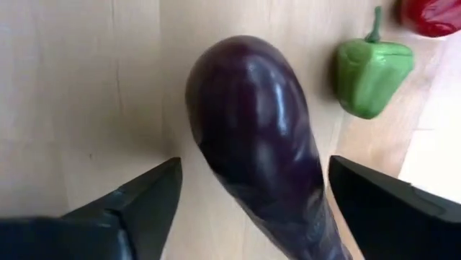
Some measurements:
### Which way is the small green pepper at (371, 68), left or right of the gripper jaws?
Hmm, right.

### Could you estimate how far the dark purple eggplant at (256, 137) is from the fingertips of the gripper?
roughly 0.045 metres

